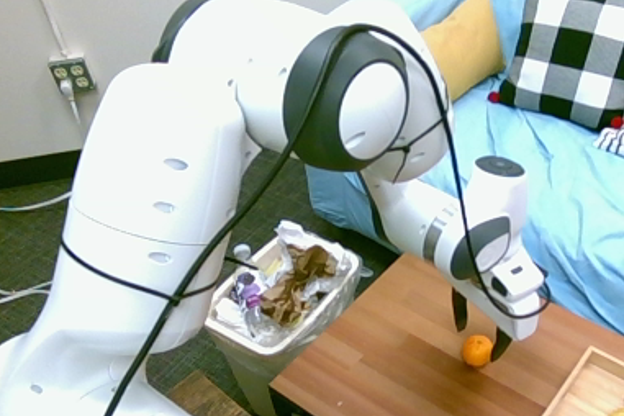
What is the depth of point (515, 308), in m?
0.951
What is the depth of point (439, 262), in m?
0.863
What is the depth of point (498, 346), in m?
1.054
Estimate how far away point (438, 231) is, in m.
0.850
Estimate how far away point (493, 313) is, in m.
1.014
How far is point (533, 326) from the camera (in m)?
0.986
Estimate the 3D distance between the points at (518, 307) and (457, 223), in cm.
17.8
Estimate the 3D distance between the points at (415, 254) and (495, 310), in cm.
18.9
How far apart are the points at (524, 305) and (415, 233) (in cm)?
20.5
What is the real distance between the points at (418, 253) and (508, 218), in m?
0.127
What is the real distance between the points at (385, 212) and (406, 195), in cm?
3.7
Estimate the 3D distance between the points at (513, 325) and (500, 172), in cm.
24.0
